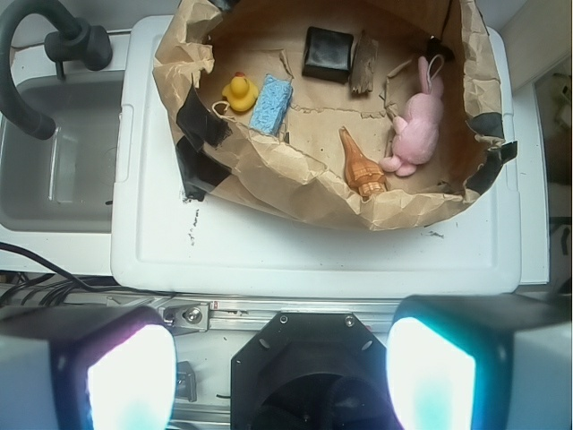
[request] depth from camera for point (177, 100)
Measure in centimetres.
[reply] 20.2 centimetres
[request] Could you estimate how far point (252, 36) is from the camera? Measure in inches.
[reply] 12.1 inches
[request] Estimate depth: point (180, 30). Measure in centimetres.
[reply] 20.5 centimetres
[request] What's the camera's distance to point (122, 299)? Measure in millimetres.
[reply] 320 millimetres
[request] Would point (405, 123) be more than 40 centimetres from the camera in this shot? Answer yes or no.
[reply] no
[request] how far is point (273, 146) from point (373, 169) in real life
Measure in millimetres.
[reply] 122 millimetres
